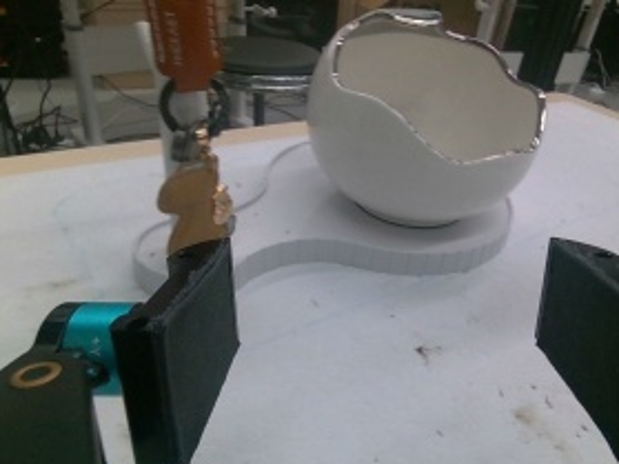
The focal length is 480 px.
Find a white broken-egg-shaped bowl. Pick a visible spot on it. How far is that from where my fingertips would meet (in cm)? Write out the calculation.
Where the fingertips would meet: at (387, 298), depth ≈ 11.4 cm
White broken-egg-shaped bowl: at (429, 118), depth ≈ 33.3 cm
Forward = object depth - fingertip depth = 33.3 - 11.4 = 21.9 cm
Right of the fingertips ≈ 4.8 cm
Down from the fingertips ≈ -11.0 cm
Distance = √(forward² + right² + down²) = √(21.9² + 4.8² + (-11.0)²) = 25.0 cm
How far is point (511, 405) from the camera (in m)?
0.207
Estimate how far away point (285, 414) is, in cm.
19.0
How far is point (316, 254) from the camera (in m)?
0.273
